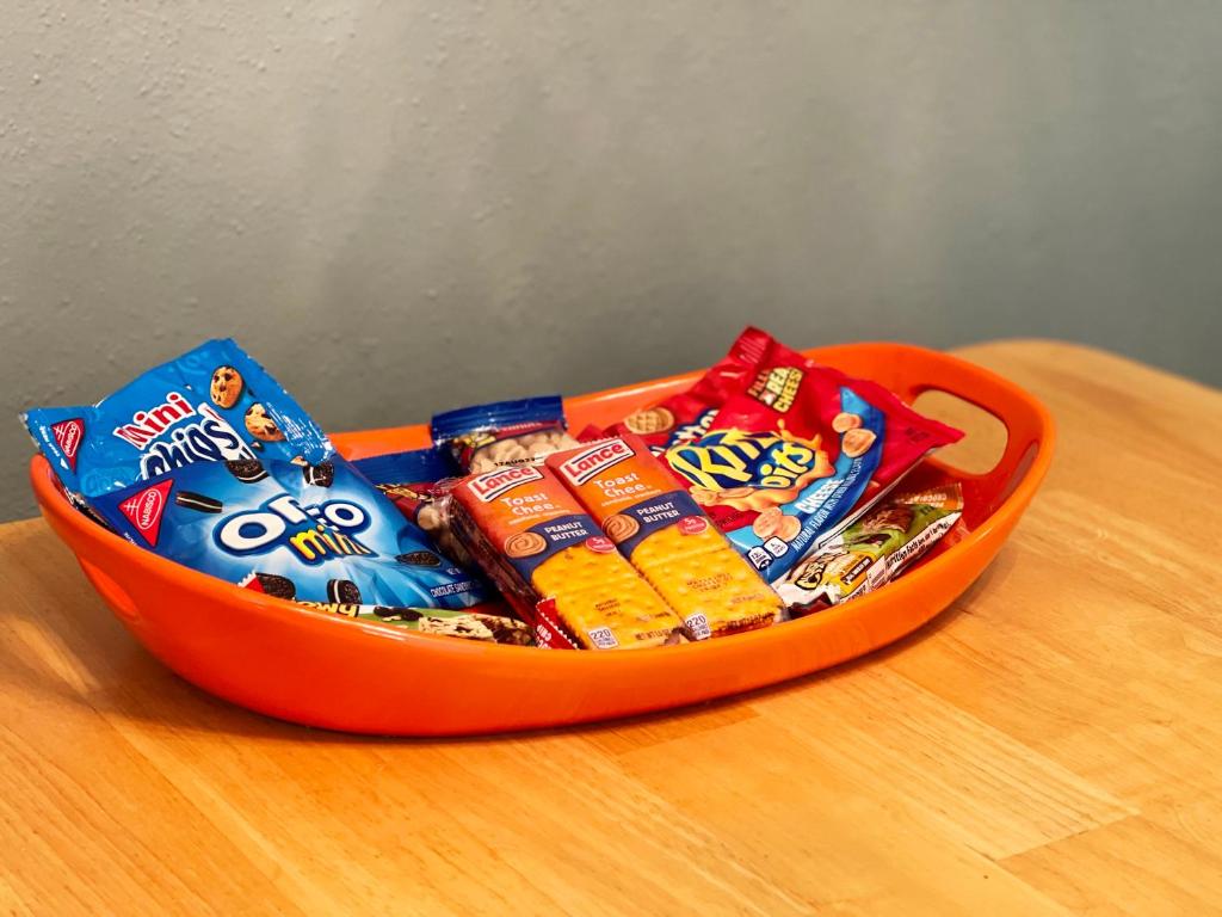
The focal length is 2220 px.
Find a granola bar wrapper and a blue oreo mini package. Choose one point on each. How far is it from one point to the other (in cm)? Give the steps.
Granola bar wrapper: at (872, 551), depth ~ 95.8 cm
Blue oreo mini package: at (290, 533), depth ~ 91.1 cm
Offset in the image plane ~ 24.5 cm
Depth offset = 95.8 - 91.1 = 4.7 cm
Straight-line distance = sqrt(offset in the image plane**2 + depth offset**2) = sqrt(24.5**2 + 4.7**2) = 24.9 cm
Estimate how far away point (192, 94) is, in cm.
116.3
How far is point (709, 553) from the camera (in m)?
0.937
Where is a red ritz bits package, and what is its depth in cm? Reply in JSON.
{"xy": [788, 448], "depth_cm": 103.9}
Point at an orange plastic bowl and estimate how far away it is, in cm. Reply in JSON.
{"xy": [544, 681], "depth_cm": 86.2}
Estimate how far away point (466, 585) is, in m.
0.943
